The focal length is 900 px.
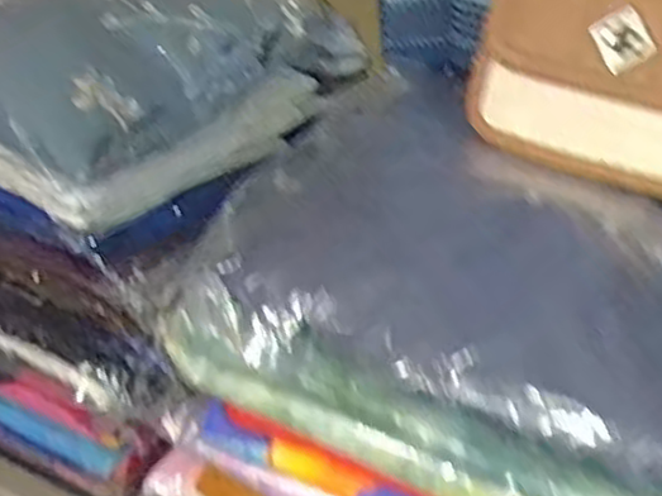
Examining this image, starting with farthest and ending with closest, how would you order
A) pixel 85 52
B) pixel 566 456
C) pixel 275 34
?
pixel 275 34 → pixel 85 52 → pixel 566 456

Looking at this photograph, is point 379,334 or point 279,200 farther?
point 279,200

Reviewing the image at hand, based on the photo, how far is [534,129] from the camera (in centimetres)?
62.7

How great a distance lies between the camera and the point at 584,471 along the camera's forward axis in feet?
1.535

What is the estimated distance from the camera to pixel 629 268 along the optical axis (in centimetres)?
53.8

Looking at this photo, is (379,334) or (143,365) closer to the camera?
(379,334)

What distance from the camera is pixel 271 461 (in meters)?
0.603

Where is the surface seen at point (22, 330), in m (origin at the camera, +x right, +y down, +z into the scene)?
(-0.227, 0.061, 0.672)

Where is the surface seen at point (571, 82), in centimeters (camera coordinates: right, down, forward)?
(16.1, -11.0, 59.8)

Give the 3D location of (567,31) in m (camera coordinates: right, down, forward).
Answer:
(0.153, -0.140, 0.579)

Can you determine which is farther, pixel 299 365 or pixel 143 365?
pixel 143 365

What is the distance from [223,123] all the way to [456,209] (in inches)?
7.52

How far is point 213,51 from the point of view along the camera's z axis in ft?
2.151

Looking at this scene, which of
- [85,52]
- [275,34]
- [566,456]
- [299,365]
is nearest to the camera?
[566,456]

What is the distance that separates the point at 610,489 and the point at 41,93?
428 millimetres

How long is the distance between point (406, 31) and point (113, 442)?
1.331ft

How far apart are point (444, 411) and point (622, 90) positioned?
0.249 metres

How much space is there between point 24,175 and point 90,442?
0.736 ft

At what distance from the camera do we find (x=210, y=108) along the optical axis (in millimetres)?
682

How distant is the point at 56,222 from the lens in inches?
23.11

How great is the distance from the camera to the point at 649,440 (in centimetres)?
45.3

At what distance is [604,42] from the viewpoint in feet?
1.899

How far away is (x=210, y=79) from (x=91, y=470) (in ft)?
1.034
